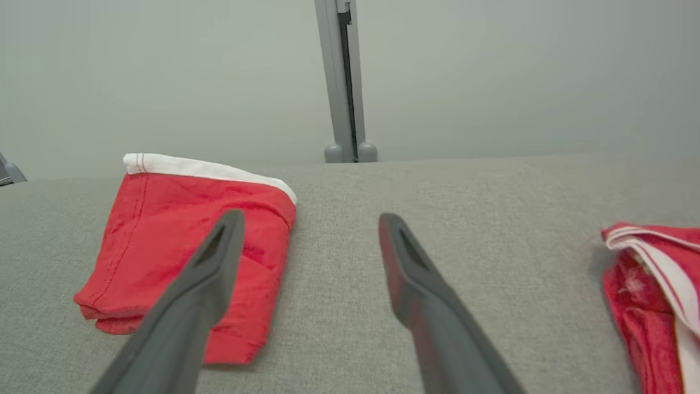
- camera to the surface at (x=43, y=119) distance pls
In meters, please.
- 0.78 m from the camera.
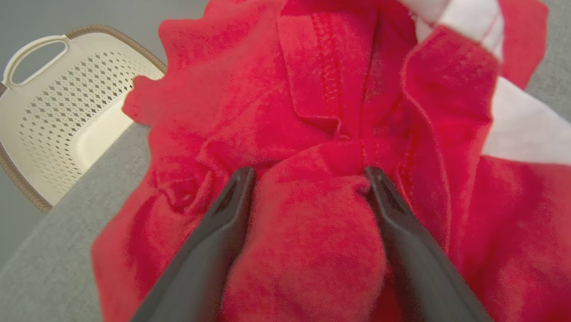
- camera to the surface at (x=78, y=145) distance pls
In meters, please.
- 0.53 m from the camera.
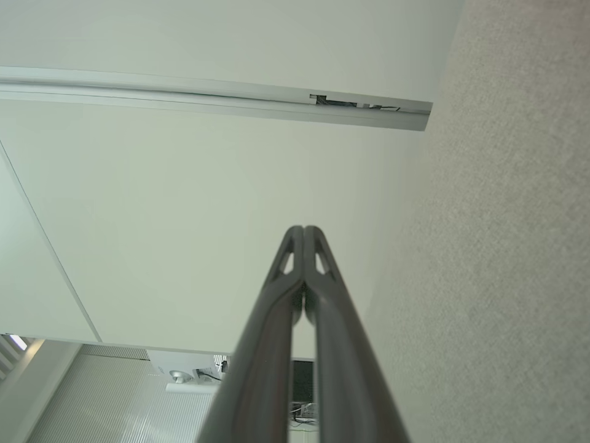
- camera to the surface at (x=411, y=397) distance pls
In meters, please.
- 0.31 m from the camera.
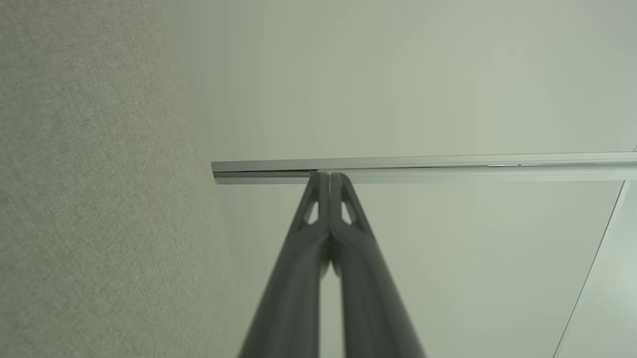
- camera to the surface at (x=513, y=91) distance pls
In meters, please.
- 0.55 m from the camera.
